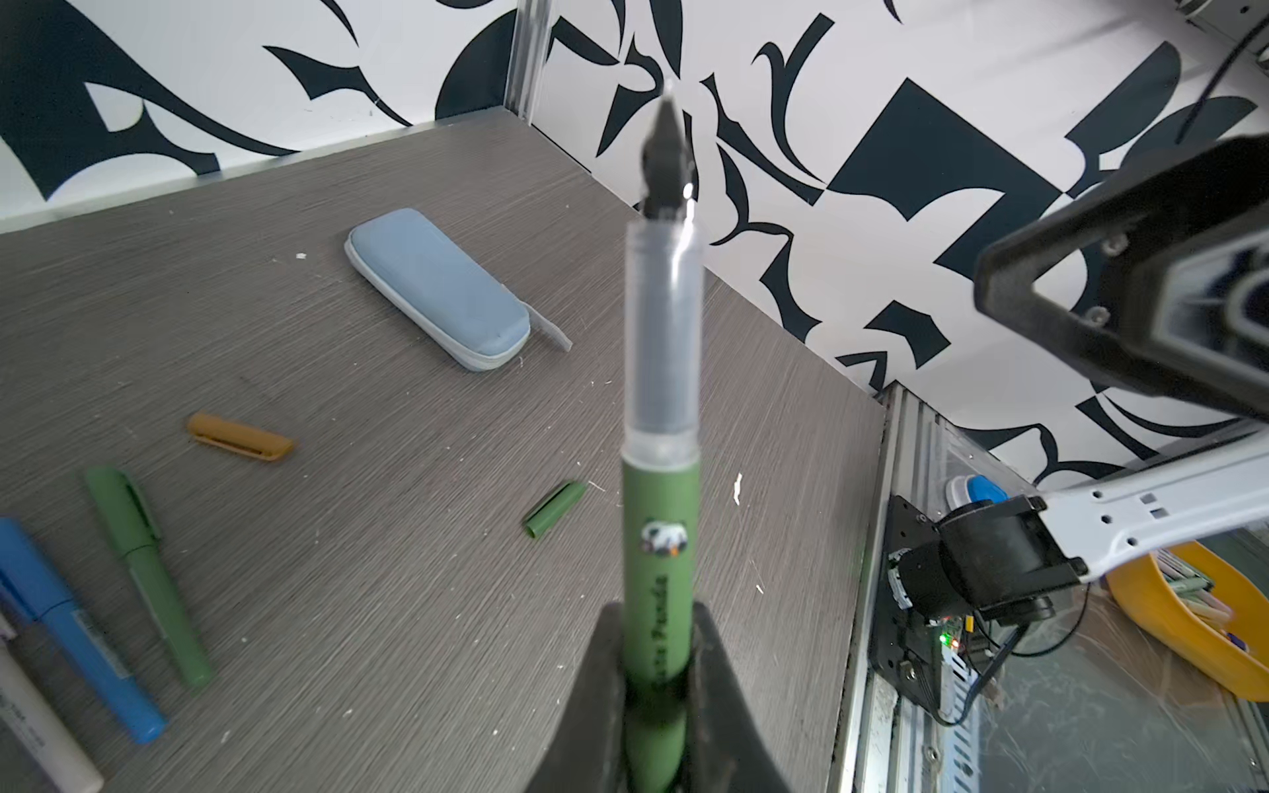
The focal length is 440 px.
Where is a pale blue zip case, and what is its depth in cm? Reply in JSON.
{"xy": [456, 301], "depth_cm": 39.2}
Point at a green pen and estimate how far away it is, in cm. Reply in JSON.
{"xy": [125, 540], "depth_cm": 24.7}
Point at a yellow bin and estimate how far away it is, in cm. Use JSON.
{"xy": [1147, 601], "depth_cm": 55.9}
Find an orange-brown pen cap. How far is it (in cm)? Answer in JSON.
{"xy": [213, 431], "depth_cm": 29.1}
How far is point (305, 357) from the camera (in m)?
0.35
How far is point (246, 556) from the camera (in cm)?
27.1
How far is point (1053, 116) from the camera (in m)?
0.46
